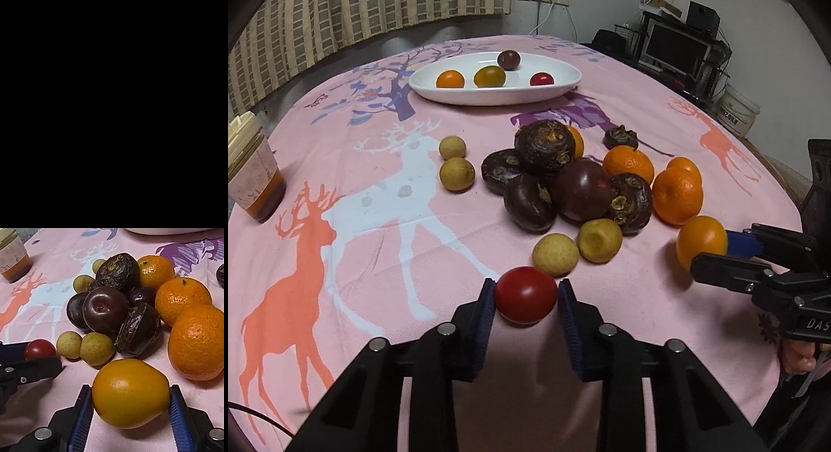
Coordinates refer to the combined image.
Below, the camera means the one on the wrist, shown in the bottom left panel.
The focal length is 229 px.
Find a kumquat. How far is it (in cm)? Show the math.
Position in the image: (131, 393)
Opposite edges: (91, 393), (170, 393)
Span in the image = 170 − 91 = 79 px
True span ≈ 3.9 cm
Depth = focal length × true span ÷ span in the image = 229 × 3.9 ÷ 79 = 11.3 cm
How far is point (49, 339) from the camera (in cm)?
23.0
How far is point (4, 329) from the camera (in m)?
0.287
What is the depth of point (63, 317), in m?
0.249
